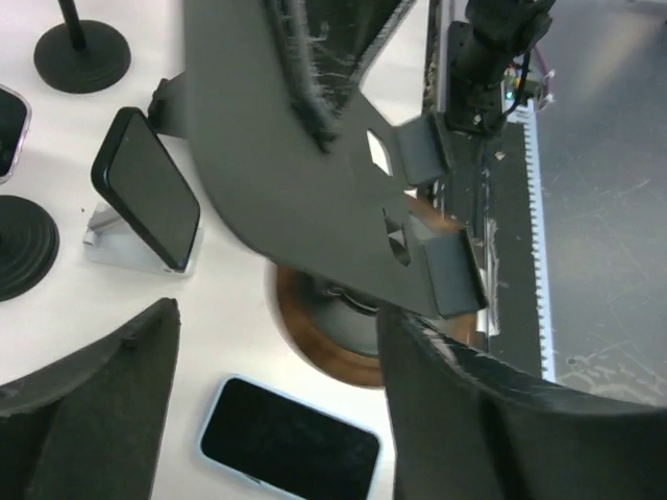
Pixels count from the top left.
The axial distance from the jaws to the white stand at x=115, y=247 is 21 cm.
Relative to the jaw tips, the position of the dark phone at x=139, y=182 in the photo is higher.
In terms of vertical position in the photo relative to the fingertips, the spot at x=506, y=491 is further down.
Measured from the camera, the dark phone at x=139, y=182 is 34 cm away.
